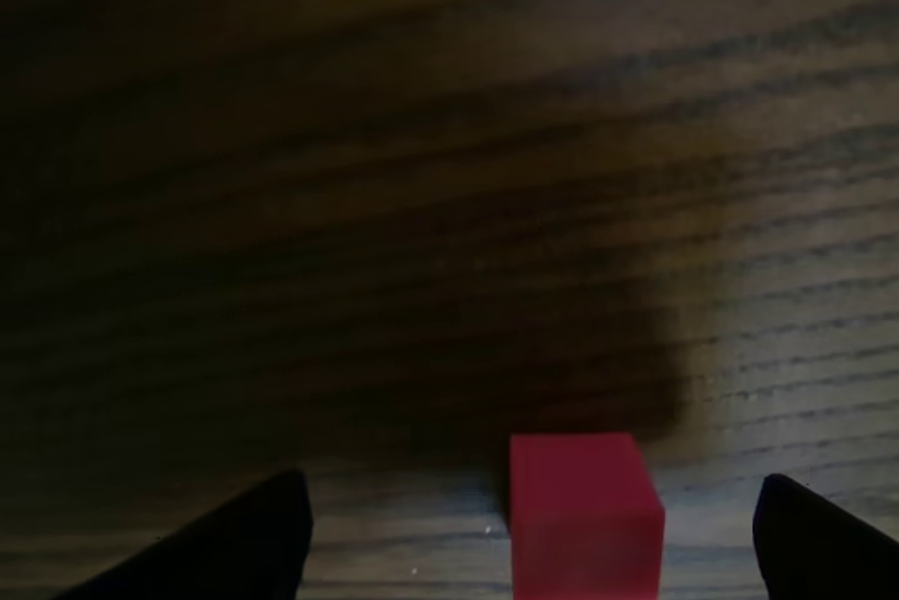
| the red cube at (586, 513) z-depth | 8.9 cm |
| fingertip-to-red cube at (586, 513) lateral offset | right: 1.0 cm |
